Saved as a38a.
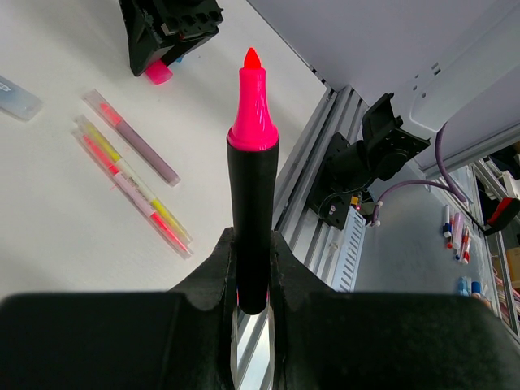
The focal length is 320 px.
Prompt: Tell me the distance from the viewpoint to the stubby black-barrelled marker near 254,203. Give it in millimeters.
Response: 104 mm.

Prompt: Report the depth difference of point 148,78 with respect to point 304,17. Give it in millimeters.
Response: -304 mm.

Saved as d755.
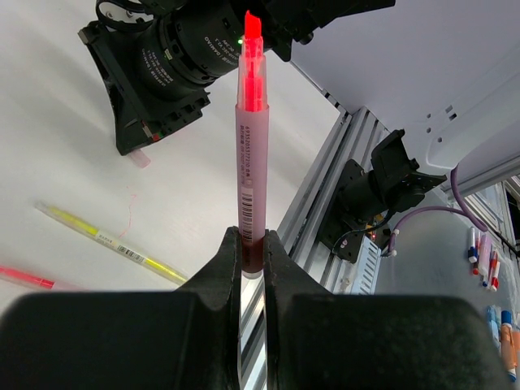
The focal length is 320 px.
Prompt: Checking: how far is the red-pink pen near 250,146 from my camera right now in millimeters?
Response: 105 mm.

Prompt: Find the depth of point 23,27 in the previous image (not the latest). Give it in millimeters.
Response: 296 mm.

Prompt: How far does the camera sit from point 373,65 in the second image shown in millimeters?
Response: 658 mm.

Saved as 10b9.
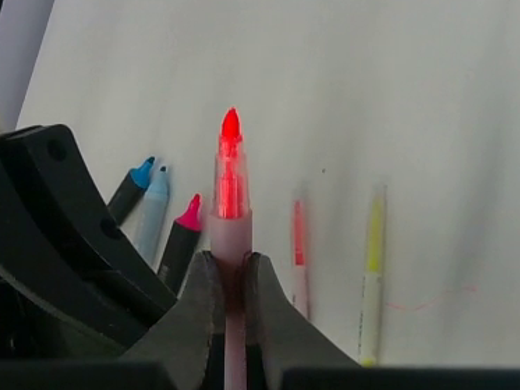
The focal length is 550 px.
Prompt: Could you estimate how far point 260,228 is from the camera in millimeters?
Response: 387 mm.

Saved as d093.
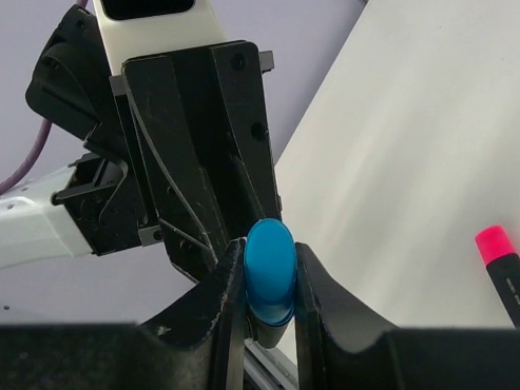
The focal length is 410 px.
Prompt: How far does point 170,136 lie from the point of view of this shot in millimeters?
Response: 174 mm.

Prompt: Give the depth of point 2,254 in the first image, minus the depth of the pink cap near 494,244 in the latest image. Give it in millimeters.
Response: -126 mm.

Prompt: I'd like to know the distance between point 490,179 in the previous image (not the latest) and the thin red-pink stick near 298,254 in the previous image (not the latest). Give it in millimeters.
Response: 124 mm.

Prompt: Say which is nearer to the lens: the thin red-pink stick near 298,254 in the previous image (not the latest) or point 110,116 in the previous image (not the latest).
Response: The thin red-pink stick near 298,254 in the previous image (not the latest).

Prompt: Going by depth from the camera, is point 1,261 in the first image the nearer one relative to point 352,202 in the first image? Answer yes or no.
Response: Yes.

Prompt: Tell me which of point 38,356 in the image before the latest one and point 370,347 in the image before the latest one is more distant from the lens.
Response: Point 370,347 in the image before the latest one.

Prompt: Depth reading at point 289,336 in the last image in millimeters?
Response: 522 mm.

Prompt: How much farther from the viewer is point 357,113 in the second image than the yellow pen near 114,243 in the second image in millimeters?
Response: 439 mm.

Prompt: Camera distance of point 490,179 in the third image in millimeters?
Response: 287 mm.

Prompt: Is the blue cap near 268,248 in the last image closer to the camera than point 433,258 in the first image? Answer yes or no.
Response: Yes.

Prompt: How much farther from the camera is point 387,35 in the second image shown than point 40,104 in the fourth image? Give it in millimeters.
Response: 349 mm.

